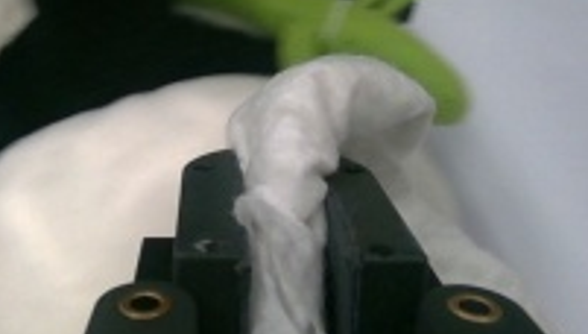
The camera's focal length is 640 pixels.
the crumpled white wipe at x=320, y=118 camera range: 3.8 in
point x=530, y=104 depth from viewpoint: 10.8 in
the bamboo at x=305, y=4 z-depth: 6.4 in
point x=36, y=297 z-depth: 3.6 in
